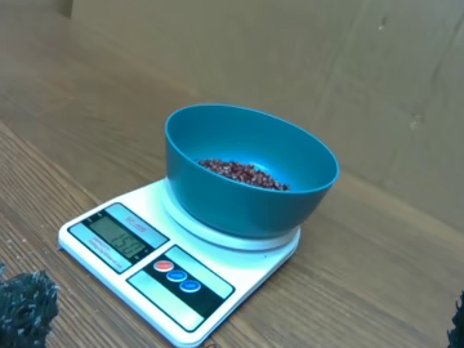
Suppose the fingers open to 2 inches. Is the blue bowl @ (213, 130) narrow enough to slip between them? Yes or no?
no

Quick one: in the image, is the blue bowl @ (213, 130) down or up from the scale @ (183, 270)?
up

